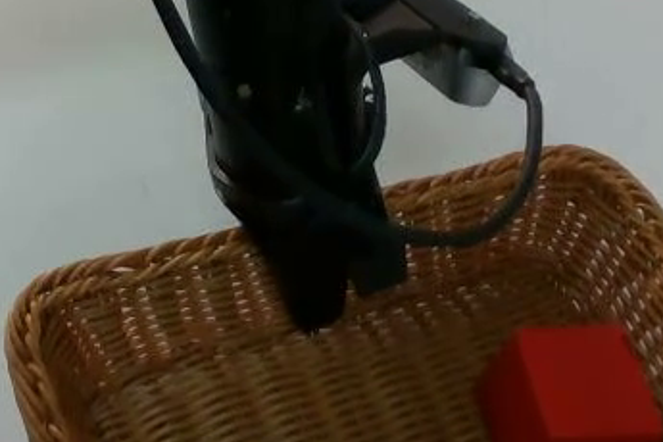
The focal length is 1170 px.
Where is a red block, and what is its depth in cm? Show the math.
Position in the image: (567, 404)
Edges: (487, 428), (644, 379)
Span in the image = √((644 - 487)² + (428 - 379)²) = 164 px
True span ≈ 6.8 cm
Depth = focal length · true span / span in the image = 1170 · 6.8 / 164 = 48.5 cm
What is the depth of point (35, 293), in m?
0.468
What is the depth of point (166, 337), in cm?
50.9
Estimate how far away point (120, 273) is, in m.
0.481
